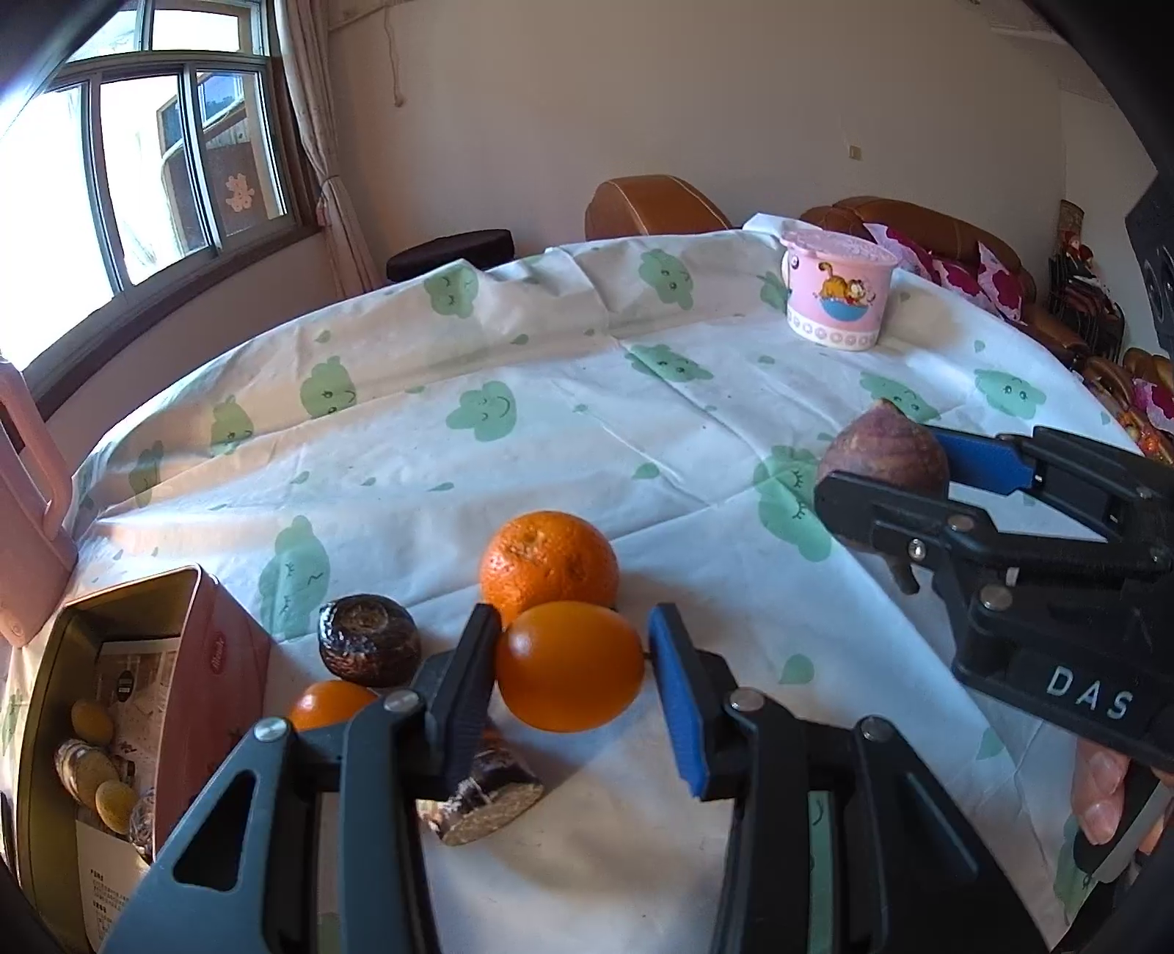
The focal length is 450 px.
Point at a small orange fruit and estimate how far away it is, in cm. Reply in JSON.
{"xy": [327, 705], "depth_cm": 10.9}
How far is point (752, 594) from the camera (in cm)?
15.5
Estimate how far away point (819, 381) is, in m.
0.264
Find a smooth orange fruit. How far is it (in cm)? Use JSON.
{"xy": [569, 672], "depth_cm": 9.8}
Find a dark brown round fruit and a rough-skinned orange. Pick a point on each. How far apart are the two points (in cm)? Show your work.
Dark brown round fruit: pixel (367, 641), depth ~ 13.1 cm
Rough-skinned orange: pixel (549, 562), depth ~ 13.6 cm
Difference in the image plane ~ 6.5 cm
Depth difference = 13.6 - 13.1 = 0.5 cm
Straight-line distance = sqrt(difference in the image plane**2 + depth difference**2) = sqrt(6.5**2 + 0.5**2) = 6.5 cm
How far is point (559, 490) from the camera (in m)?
0.207
